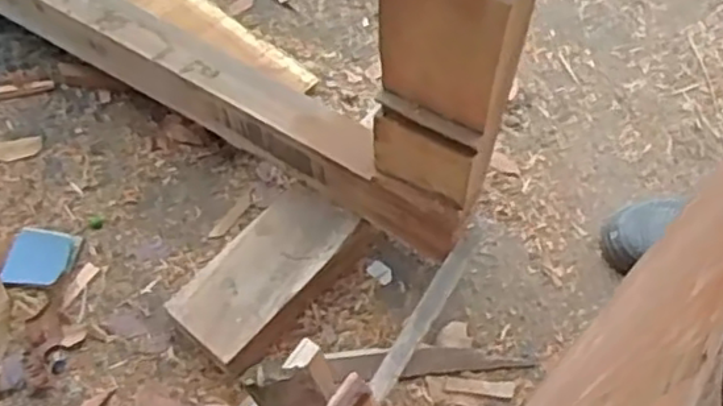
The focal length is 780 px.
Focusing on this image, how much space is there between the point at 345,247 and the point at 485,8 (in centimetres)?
47.6

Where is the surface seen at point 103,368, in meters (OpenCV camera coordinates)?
(-0.322, 0.206, 0.966)

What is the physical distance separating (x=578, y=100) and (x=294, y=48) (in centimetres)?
44.8

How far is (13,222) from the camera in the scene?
3.495 ft

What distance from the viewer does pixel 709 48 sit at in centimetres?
124.8

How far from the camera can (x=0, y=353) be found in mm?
973

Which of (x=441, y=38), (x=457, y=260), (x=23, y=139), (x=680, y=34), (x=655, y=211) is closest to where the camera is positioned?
(x=441, y=38)

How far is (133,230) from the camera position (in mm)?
1066

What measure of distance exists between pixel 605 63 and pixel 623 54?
3.9 cm

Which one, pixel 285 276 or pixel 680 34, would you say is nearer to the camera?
pixel 285 276

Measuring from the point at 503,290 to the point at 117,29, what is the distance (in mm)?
600

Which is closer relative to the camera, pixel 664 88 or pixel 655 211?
pixel 655 211

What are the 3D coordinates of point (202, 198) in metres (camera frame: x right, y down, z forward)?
(-0.222, -0.006, 1.084)

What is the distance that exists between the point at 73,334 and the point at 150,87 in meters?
0.333

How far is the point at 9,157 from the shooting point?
1119 mm

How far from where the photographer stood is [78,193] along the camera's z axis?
1.100 meters

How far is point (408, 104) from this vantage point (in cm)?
73.9

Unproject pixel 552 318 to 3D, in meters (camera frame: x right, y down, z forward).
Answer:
(0.240, 0.145, 0.981)

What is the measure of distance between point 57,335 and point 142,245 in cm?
15.8

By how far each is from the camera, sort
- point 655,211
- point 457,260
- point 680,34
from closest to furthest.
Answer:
point 457,260
point 655,211
point 680,34

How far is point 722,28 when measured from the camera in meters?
1.271

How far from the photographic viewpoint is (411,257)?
1017 mm
